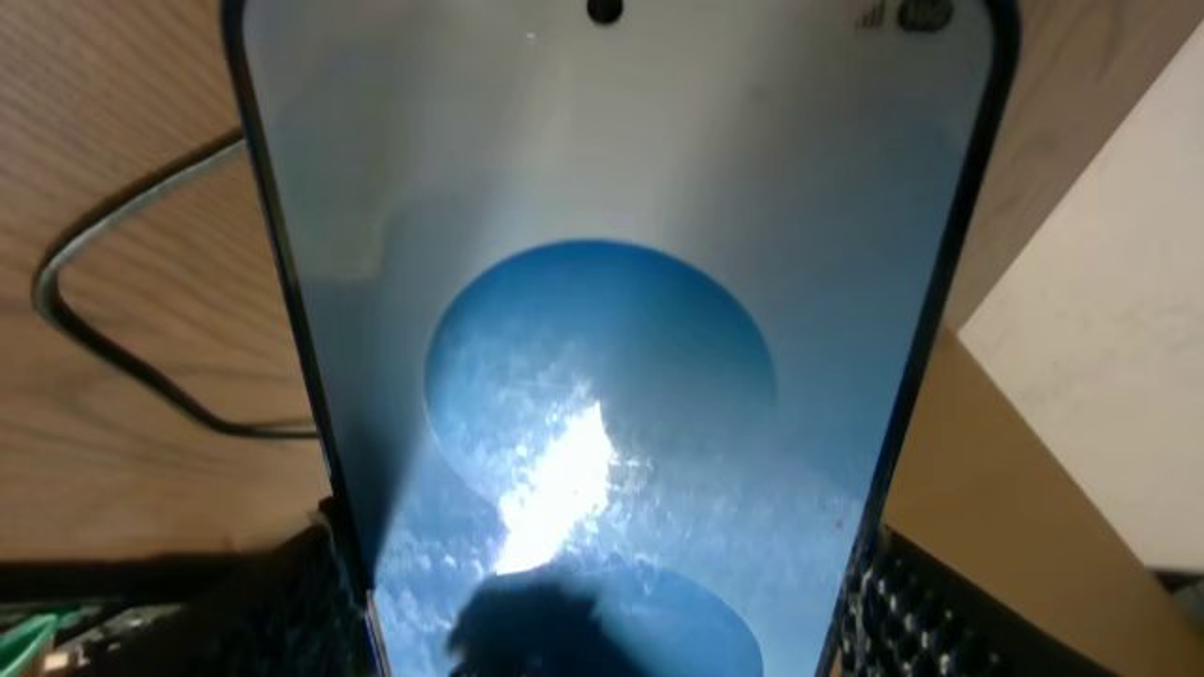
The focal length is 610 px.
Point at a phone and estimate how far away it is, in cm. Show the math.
Position in the image: (621, 198)
Opposite edges: (298, 338), (932, 338)
Span in the image = 932 − 298 = 634 px
Real span ≈ 7.7 cm
Distance from the camera = focal length × real span / span in the image = 610 × 7.7 / 634 = 7.4 cm
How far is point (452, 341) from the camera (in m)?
0.075
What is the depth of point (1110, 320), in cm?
58.1
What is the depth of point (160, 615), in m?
0.388
